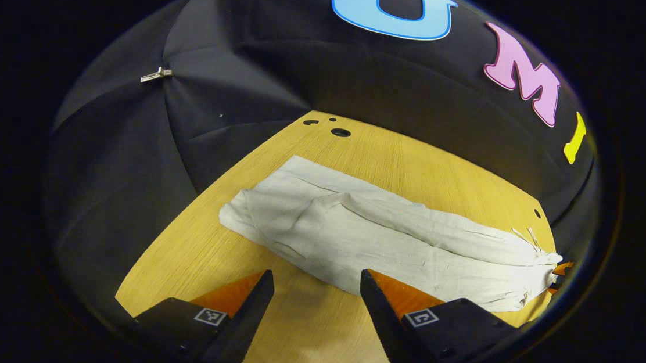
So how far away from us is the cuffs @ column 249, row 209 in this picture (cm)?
Somewhere near 23.2 centimetres.
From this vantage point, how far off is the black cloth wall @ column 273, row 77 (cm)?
Around 52.9 centimetres.
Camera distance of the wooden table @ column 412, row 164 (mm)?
About 454 millimetres from the camera.
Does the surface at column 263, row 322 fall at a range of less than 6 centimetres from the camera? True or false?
False.
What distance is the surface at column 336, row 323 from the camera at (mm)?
Depth: 138 millimetres.
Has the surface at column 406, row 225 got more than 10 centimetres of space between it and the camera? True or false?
True.
